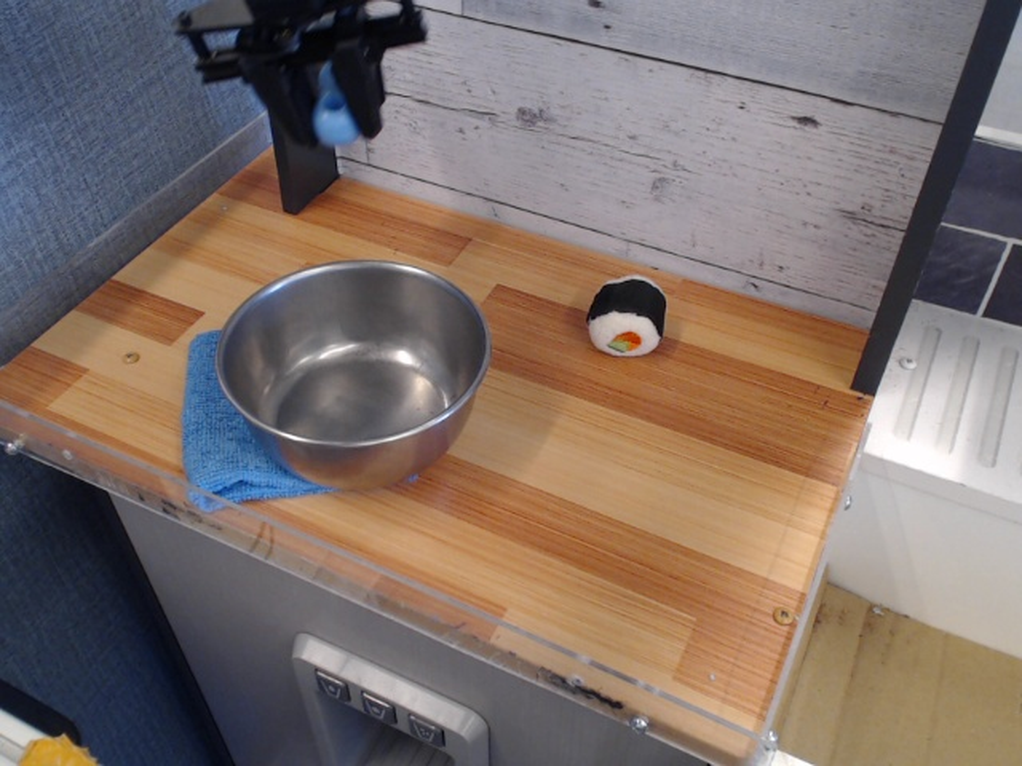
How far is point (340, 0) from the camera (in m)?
0.39
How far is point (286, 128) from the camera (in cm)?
43.2
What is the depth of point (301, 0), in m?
0.38
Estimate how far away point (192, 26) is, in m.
0.40
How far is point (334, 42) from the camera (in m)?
0.40
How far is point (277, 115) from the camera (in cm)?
42.6
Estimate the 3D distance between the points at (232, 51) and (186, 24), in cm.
2.2
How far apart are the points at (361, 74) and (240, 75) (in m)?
0.06
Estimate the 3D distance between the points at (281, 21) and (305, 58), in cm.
2.6
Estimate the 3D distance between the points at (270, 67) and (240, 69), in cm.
2.0
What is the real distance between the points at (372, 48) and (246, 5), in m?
0.05
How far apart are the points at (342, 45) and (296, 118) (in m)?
0.04
